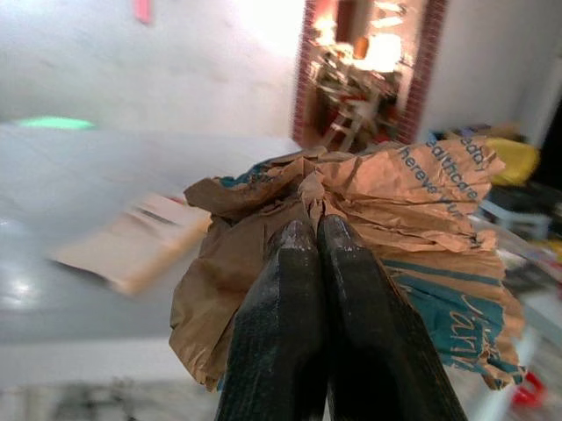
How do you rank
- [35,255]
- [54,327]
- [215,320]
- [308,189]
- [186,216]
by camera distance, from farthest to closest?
[186,216] > [35,255] > [54,327] > [308,189] > [215,320]

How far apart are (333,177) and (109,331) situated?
0.220 m

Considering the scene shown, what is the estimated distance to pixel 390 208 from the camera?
133 mm

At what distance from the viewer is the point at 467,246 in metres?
0.132

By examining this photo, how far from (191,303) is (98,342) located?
185 millimetres

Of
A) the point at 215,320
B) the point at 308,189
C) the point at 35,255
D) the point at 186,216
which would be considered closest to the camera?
the point at 215,320

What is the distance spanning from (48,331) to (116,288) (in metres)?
0.061

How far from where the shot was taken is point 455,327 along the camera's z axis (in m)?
0.115

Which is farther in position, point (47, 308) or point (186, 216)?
point (186, 216)

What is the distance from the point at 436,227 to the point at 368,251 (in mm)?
70

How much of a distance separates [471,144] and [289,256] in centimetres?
9.6

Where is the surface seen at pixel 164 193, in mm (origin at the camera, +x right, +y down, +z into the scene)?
(-174, -21, 531)

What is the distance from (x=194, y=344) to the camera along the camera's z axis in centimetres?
10.0

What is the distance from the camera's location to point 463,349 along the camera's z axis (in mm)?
112

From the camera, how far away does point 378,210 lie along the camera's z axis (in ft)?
0.440

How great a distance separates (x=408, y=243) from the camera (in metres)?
0.132

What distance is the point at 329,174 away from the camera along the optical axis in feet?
0.434

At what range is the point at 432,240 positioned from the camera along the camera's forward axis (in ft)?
0.434

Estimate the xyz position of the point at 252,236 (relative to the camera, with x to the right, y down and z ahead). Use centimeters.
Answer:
(-1.0, 1.0, 12.1)

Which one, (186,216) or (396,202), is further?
(186,216)

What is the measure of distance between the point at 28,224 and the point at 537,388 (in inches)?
54.03

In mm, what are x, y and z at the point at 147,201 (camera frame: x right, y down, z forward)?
(-164, -7, 438)

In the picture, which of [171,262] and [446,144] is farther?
[171,262]
